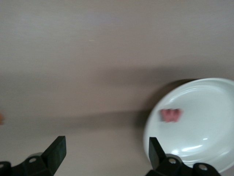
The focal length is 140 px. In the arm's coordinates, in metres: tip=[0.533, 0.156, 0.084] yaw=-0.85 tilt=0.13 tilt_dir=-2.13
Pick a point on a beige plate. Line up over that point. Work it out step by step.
Beige plate: pixel (208, 147)
Where the gripper would land: (109, 110)
Gap right in the image ≈ 0.194 m
Gap up in the image ≈ -0.082 m
Image right, in the arm's axes = (cos(yaw), sin(yaw)) = (cos(-0.85), sin(-0.85)) = (0.660, -0.751)
Image up, in the arm's axes = (-sin(yaw), cos(yaw)) = (0.751, 0.660)
Move = gap right × image right + gap up × image up = 0.194 × (0.660, -0.751) + (-0.082) × (0.751, 0.660) = (0.066, -0.200) m
New position = tip + move = (0.533, 0.156) + (0.066, -0.200) = (0.599, -0.044) m
Length of the move = √(0.066² + (-0.200)²) = 0.211 m
Lined up to begin with (within 0.02 m)? 0.211 ≥ 0.02, so no
